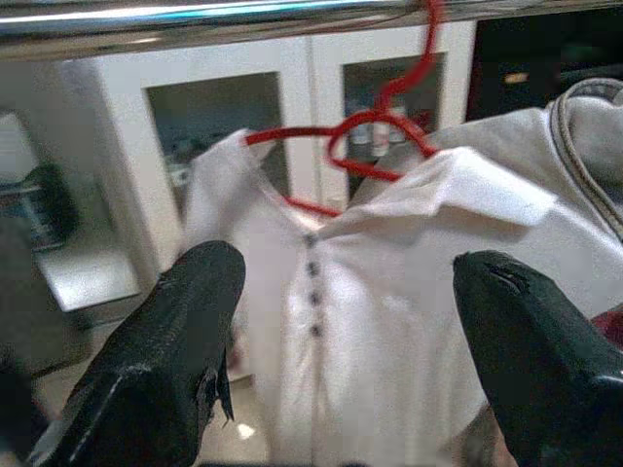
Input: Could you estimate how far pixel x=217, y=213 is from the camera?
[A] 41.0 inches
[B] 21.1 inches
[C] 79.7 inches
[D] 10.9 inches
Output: D
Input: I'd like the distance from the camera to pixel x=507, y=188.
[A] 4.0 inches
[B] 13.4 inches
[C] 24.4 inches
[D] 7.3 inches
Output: D
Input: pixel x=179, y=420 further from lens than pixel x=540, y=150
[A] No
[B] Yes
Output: A
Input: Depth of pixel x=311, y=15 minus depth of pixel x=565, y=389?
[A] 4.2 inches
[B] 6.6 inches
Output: A
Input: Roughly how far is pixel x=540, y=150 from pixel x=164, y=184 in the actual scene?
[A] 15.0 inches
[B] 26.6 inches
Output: B
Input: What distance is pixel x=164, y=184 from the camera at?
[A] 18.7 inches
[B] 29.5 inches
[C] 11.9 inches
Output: B
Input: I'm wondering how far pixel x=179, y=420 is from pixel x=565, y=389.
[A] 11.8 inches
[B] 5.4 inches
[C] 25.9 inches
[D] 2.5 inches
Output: D
